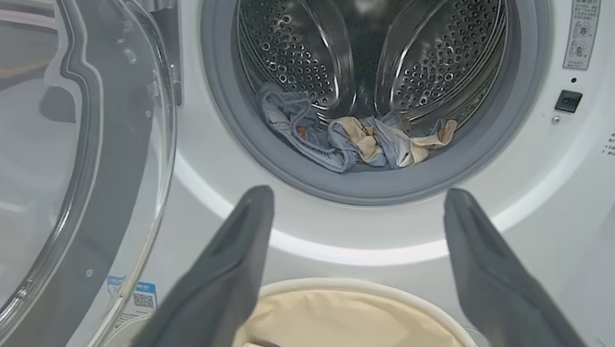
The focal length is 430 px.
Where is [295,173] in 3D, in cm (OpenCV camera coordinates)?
(-1.4, 0.0, 51.6)

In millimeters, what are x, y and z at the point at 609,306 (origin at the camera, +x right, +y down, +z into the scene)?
(607, 272, 798)

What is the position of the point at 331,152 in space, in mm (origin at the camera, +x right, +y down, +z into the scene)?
(31, -27, 550)

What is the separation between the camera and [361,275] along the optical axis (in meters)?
0.543

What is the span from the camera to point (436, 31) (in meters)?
0.697

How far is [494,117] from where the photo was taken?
429mm

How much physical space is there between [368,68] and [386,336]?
1.447ft

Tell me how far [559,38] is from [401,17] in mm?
358

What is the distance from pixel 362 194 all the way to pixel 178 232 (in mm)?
221

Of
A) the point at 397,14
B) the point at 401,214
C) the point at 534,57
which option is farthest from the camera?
the point at 397,14

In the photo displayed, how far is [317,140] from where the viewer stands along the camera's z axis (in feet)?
1.811

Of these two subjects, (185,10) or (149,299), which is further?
(149,299)

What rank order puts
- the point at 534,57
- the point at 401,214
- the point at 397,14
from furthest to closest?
the point at 397,14, the point at 401,214, the point at 534,57

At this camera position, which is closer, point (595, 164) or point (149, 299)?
point (595, 164)

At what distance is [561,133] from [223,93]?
0.358 m

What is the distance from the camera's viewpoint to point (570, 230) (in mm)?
464

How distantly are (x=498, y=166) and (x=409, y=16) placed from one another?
348mm

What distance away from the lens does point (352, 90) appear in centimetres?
76.3

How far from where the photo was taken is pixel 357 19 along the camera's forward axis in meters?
0.706

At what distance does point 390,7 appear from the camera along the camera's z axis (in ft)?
2.261

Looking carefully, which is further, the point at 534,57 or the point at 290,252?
the point at 290,252

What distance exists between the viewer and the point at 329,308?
0.550 metres

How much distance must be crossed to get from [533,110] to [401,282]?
0.867 feet
